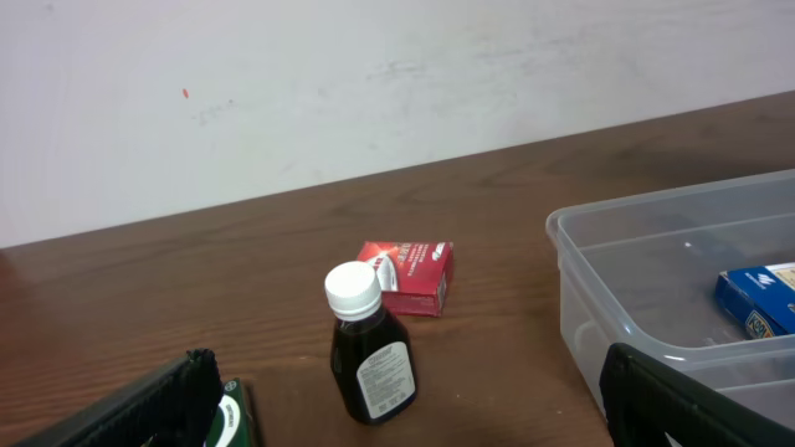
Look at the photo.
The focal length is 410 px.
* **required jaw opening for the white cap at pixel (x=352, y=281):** 29mm
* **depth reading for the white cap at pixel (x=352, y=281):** 221mm
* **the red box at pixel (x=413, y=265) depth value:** 350mm
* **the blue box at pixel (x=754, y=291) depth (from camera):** 266mm
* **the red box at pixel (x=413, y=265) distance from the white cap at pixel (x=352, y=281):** 134mm
